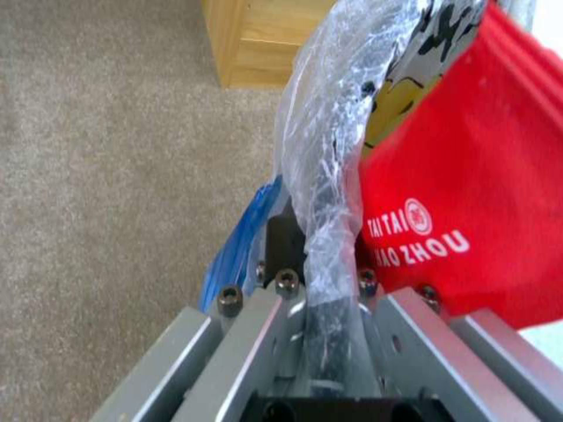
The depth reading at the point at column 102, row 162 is 405 millimetres.
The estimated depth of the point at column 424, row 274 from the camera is 108 millimetres.
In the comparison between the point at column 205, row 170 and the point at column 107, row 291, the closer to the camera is the point at column 107, row 291.
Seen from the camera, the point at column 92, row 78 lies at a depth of 450 millimetres.
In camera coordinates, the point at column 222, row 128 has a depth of 496 millimetres.
